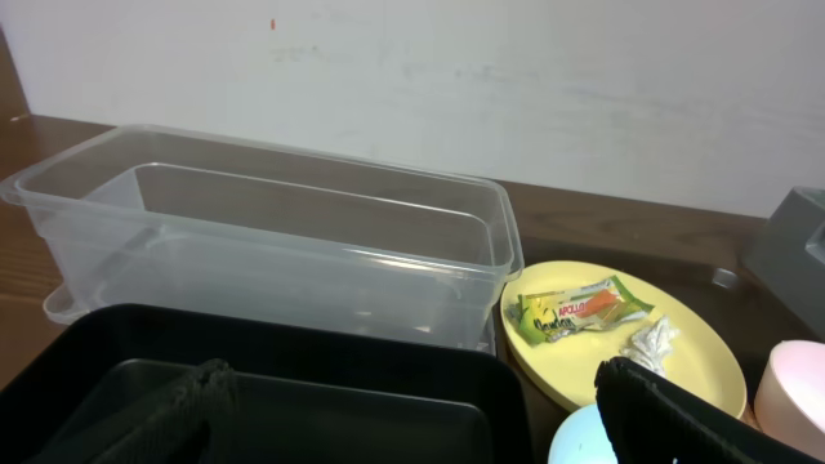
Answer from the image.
Estimate the white tissue's position minus the fingertip point, component-wise along the camera axes x right, y down, z forward, in centimetres. (19.0, 6.0, 24.2)
